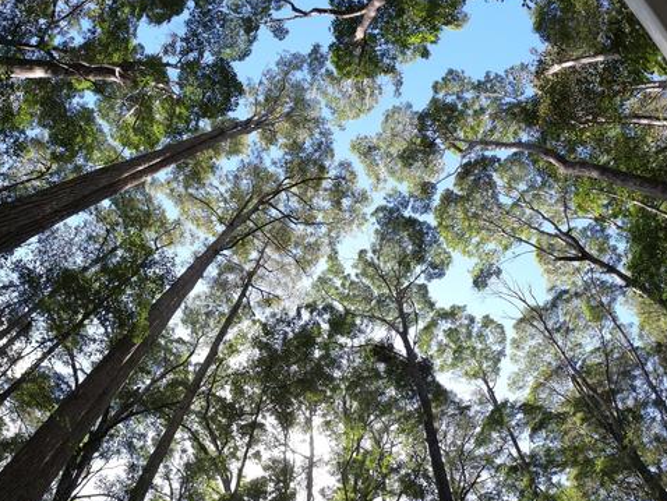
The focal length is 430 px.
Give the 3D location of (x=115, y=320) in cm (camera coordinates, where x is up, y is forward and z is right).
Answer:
(-123, 767, -393)

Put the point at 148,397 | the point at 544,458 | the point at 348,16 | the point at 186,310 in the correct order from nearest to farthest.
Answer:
the point at 348,16 < the point at 148,397 < the point at 186,310 < the point at 544,458

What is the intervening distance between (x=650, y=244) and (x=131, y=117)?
1281cm

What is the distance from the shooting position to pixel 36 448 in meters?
5.12

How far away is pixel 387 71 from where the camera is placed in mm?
11084

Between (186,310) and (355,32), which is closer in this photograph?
(355,32)

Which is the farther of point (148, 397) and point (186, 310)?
point (186, 310)

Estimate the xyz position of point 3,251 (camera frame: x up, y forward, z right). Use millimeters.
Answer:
(-9, 4521, -3583)

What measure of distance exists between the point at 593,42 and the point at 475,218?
667cm

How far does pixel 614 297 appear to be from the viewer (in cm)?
1732

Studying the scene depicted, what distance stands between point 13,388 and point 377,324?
36.1ft

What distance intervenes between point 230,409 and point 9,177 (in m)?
7.73

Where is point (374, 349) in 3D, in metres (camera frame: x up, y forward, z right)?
(-3.16, 14.40, 1.29)

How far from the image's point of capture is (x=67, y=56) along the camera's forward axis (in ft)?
27.5

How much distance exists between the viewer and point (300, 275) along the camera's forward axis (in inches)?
663

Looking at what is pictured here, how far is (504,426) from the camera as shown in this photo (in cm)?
1825

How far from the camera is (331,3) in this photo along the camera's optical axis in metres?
9.51

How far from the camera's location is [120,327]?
7624 mm

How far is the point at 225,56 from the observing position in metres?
10.2

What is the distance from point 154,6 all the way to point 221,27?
1531mm

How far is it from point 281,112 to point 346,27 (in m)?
5.35

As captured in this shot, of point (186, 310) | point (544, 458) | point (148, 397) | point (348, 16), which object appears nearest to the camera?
point (348, 16)

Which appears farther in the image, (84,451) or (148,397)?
(148,397)
